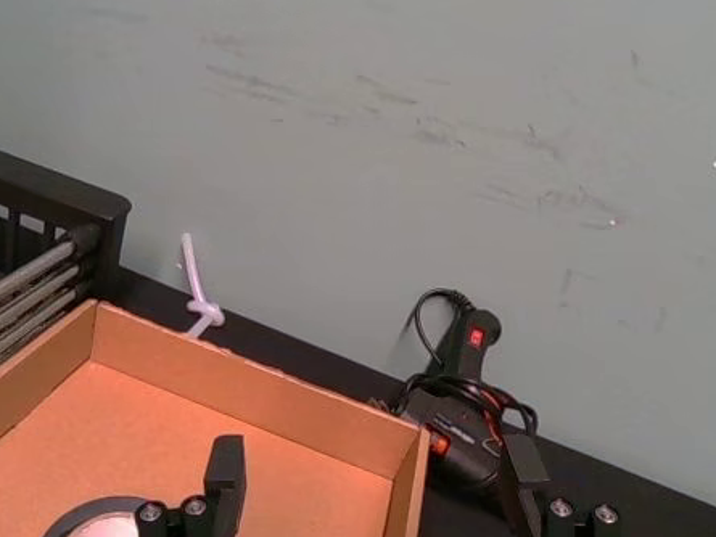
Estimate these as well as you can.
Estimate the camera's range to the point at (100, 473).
Approx. 29.8cm

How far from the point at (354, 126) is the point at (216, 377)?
Approx. 17.3cm

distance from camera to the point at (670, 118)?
Approx. 35.2cm

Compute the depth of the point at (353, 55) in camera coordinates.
Approx. 37.9cm

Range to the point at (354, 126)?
Approx. 39.4cm

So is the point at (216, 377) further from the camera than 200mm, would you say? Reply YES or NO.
YES

